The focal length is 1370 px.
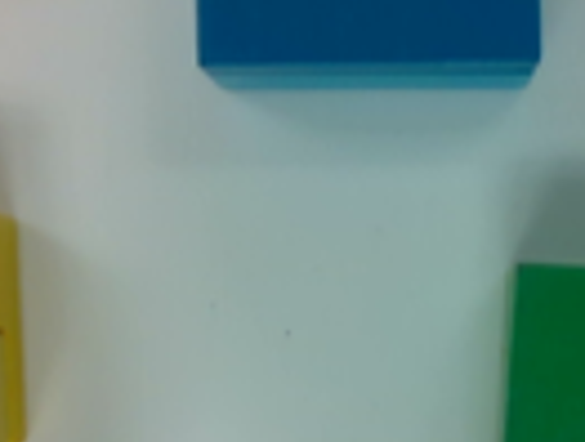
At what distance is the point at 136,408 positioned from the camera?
305 mm

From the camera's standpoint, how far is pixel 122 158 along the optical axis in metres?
0.309

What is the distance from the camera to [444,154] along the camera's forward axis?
302mm

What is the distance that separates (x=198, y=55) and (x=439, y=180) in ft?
0.198

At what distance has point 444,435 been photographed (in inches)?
11.73

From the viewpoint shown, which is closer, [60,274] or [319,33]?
[319,33]

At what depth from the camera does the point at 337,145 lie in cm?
30.5

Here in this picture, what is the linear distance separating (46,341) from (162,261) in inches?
1.21

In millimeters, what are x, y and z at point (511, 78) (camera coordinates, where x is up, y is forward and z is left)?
(30, 289, -46)

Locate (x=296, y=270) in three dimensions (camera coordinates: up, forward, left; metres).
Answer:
(-0.011, 0.304, -0.001)

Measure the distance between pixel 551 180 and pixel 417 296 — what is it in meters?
0.039

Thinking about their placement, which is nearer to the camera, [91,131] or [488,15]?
[488,15]

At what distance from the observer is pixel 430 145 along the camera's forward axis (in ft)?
0.992

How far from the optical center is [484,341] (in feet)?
0.979

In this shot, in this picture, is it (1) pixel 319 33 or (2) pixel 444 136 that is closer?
(1) pixel 319 33

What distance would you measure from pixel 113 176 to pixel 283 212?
0.038 meters

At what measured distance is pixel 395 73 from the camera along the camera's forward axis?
0.936ft

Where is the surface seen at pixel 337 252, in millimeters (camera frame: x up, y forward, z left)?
(-7, 303, -10)

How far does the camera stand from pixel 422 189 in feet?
0.991

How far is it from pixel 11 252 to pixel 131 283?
2.6cm

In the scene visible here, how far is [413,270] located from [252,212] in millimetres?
38
